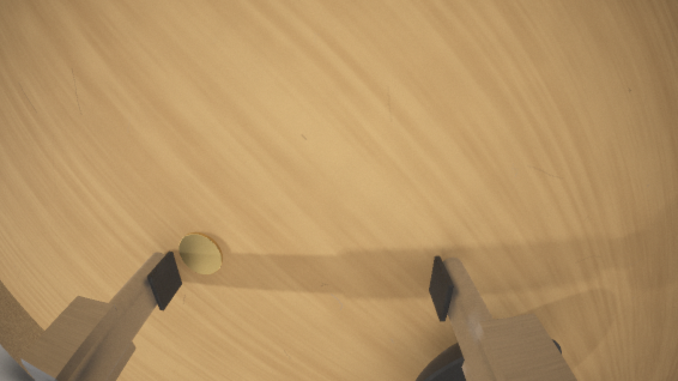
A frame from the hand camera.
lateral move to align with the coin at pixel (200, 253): 1.6 in left
